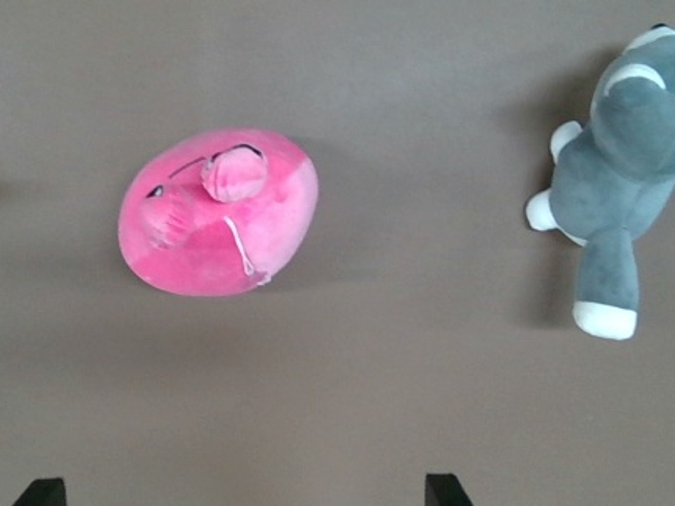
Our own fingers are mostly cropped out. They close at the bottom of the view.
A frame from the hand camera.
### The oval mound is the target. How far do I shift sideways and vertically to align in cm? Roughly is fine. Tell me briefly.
Go 4 cm left and 6 cm up.

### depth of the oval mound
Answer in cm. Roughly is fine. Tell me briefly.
The camera is 48 cm from the oval mound.

